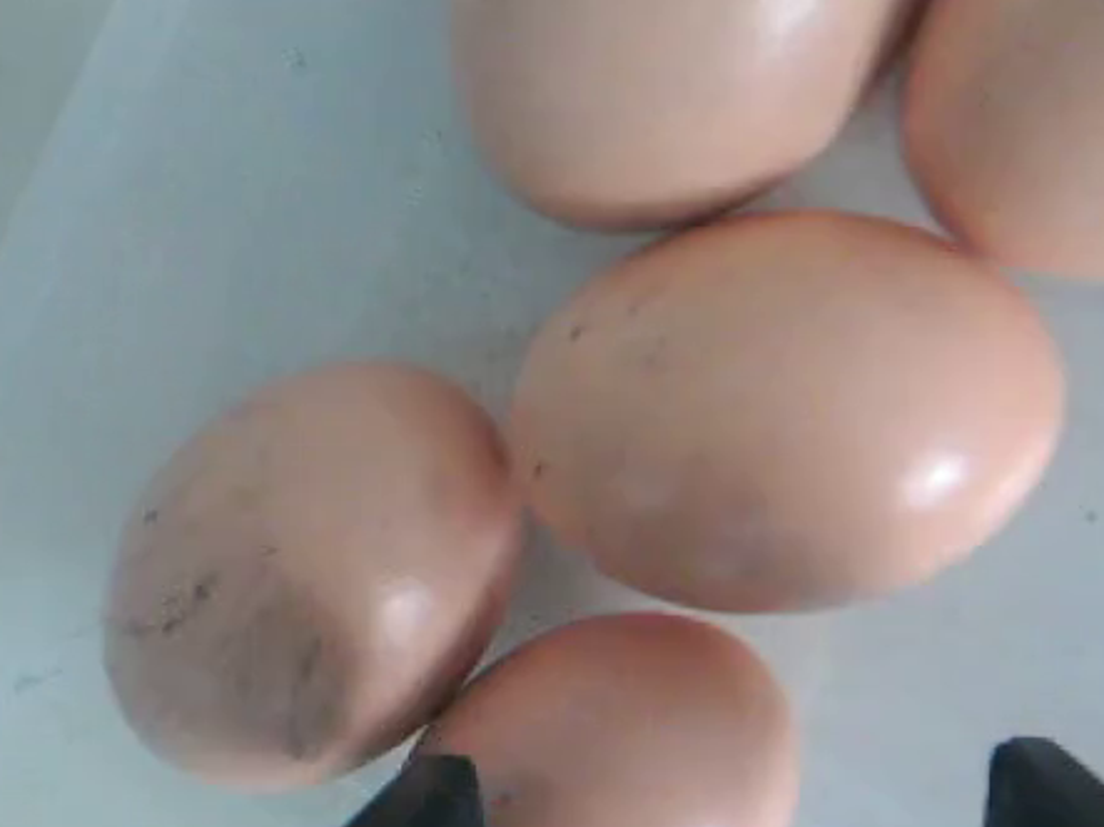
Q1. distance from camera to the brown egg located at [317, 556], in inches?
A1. The brown egg located at [317, 556] appears at a camera distance of 5 inches.

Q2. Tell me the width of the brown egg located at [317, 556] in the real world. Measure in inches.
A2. Edge to edge, the brown egg located at [317, 556] spans 2 inches.

